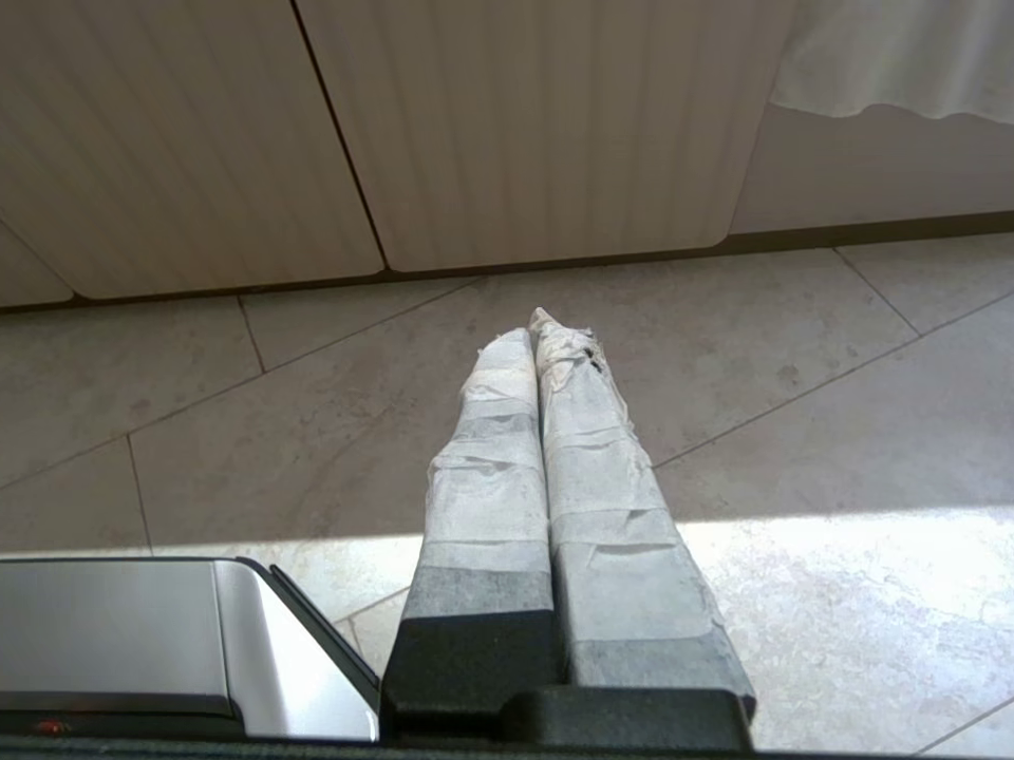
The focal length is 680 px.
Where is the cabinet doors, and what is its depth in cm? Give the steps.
Location: (540, 127)
Endpoints: (344, 136), (755, 136)
Apparent span = 755 - 344 = 411 px
True span ≈ 41.5 cm
Distance = focal length · true span / apparent span = 680 · 41.5 / 411 = 68.7 cm
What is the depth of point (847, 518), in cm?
70.3
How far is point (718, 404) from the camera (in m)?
0.78
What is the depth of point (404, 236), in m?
0.82
